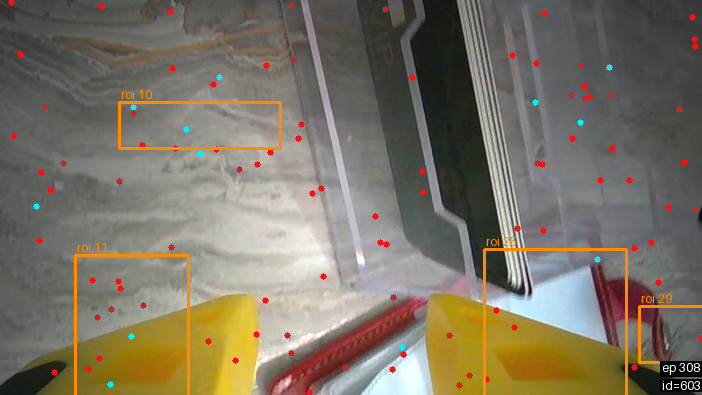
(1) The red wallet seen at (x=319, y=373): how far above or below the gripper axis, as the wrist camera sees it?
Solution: Looks like 61 millimetres down.
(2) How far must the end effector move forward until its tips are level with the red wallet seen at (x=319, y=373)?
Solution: About 35 millimetres along the axis.
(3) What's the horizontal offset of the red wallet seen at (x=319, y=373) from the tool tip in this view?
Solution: Approximately 7 millimetres to the left.
